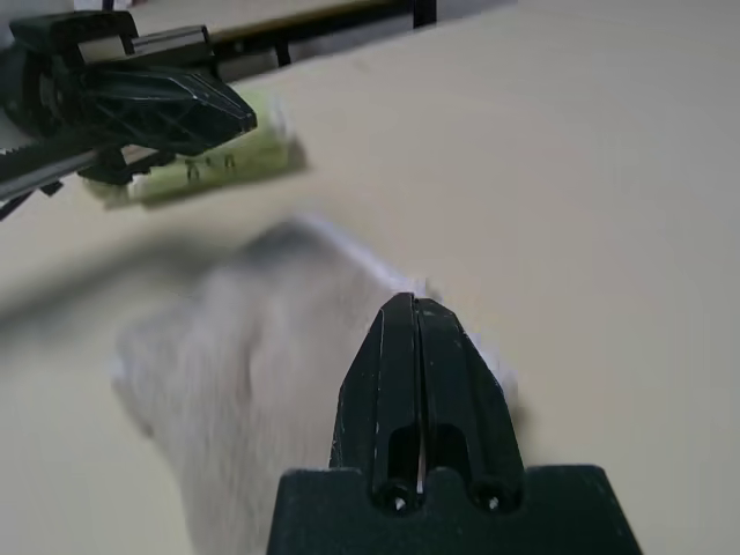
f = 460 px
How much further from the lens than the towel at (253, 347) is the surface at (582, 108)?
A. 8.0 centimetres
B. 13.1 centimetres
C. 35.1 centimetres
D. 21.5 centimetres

D.

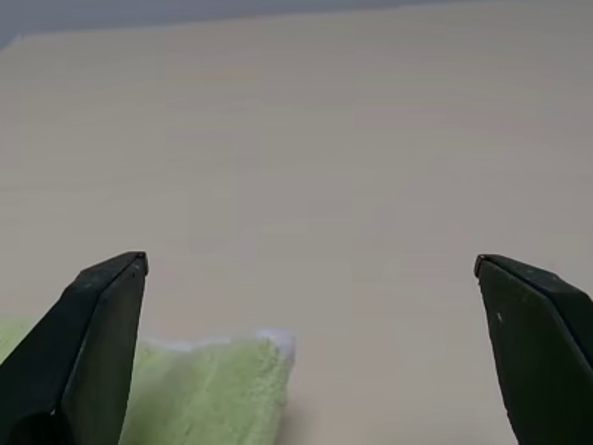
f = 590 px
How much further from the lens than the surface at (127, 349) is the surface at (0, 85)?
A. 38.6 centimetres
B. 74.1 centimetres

A.

